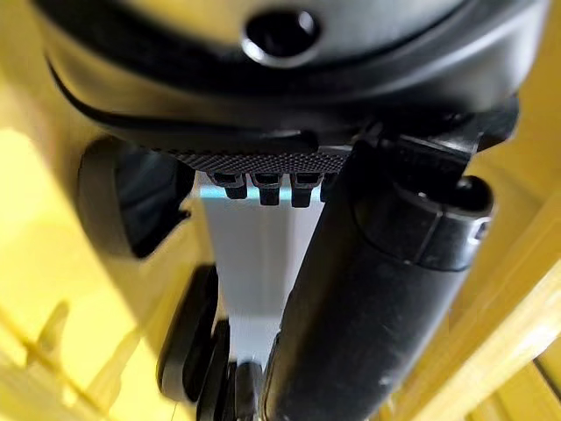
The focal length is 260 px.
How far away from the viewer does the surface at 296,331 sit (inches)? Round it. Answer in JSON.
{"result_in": 3}

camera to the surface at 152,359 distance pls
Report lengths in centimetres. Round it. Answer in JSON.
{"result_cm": 38}

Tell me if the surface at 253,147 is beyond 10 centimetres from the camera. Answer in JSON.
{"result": false}

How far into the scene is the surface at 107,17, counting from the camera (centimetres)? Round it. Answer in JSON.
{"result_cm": 5}

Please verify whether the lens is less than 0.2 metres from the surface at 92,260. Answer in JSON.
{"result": false}

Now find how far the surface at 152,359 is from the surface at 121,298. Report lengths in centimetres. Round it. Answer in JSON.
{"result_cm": 13}

